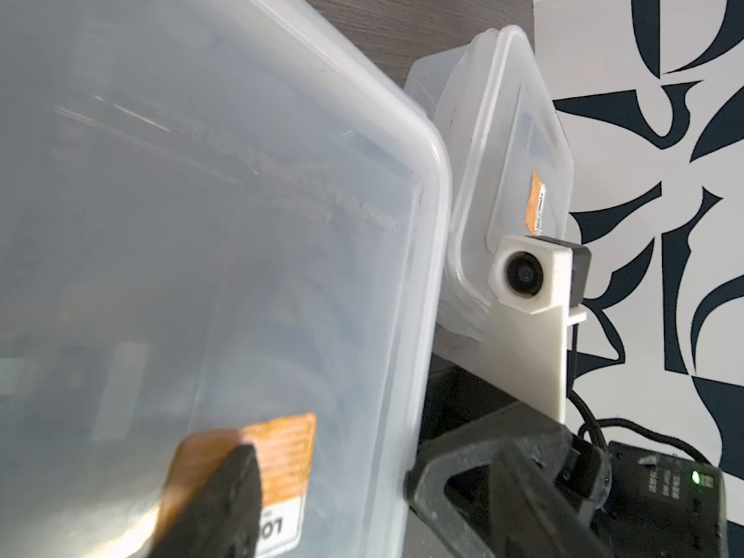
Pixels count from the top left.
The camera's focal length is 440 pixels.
Q: in the gripper's frame, how should the end effector translate to align with the lid at (499, 124)?
Right 8.0 centimeters / up 1.9 centimeters
What forward distance along the gripper's axis separates the fingertips from the lid at (499, 124)?
Approximately 19.6 centimeters
